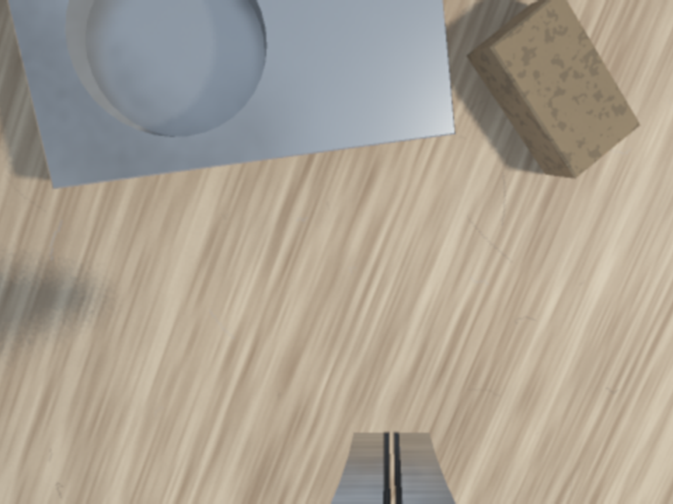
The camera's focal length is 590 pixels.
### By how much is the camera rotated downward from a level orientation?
76 deg

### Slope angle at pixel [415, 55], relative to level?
0 deg

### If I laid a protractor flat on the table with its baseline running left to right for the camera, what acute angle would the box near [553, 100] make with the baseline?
52 deg

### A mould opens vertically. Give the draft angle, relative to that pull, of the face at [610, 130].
90 deg

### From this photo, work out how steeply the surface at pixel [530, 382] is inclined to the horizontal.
0 deg

